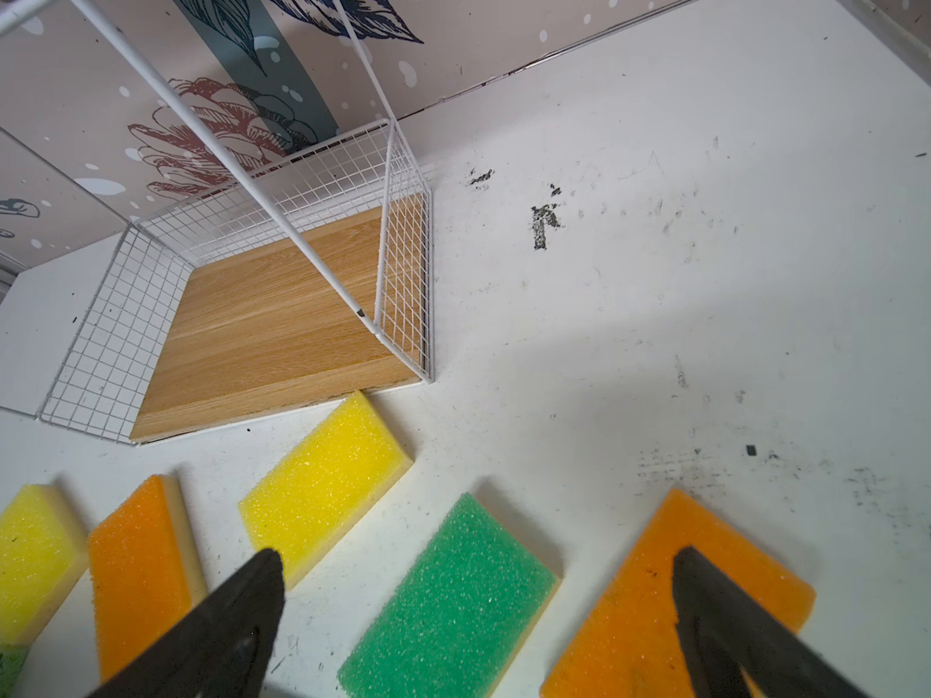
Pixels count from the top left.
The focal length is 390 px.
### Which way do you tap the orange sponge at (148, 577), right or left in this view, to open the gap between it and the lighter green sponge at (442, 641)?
left

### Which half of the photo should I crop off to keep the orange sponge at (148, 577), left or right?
right

